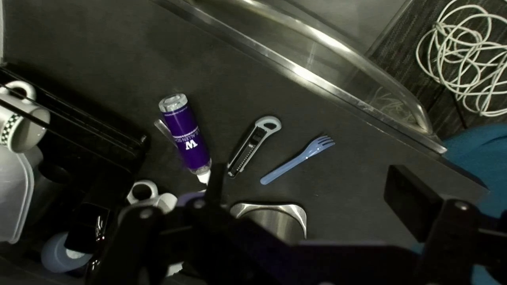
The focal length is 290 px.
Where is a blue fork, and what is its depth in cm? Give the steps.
Position in the image: (323, 143)
Edge pixels: (260, 179), (331, 138)
Size in the image = √((331 - 260)² + (179 - 138)²) = 82 px
Physical size ≈ 17.8 cm
Distance from the camera = focal length × physical size / size in the image = 290 × 17.8 / 82 = 63.0 cm
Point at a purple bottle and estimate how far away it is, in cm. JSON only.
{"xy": [180, 121], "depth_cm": 51.9}
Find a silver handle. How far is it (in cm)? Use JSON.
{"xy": [307, 32], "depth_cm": 50.1}
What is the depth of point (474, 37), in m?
1.262
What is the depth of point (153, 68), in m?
0.535
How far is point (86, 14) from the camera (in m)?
0.496
